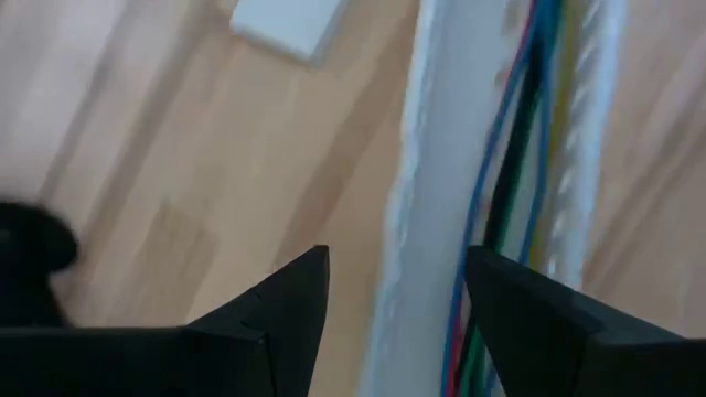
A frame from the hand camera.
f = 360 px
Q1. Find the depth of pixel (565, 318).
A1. 6.3cm

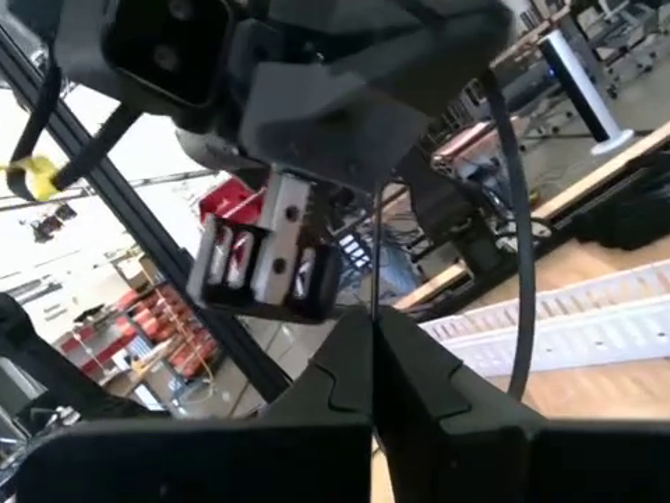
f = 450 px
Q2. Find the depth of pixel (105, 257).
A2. 399.2cm

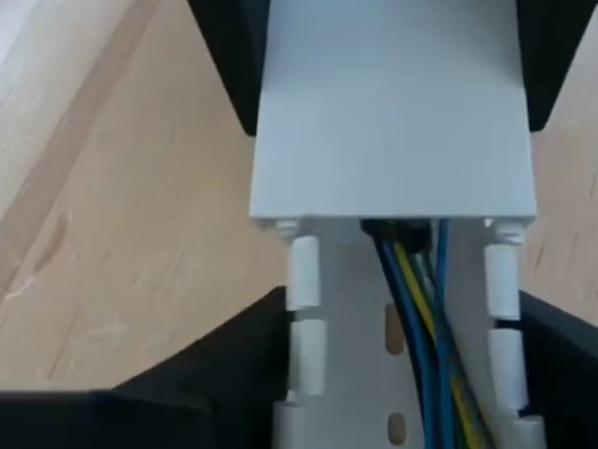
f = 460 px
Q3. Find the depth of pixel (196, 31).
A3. 16.5cm

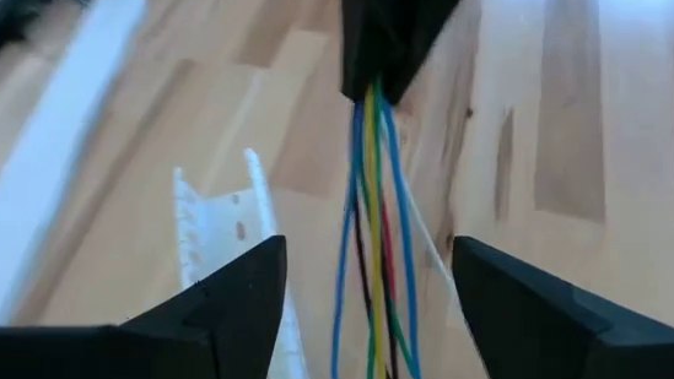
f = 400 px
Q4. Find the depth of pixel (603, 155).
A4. 29.2cm

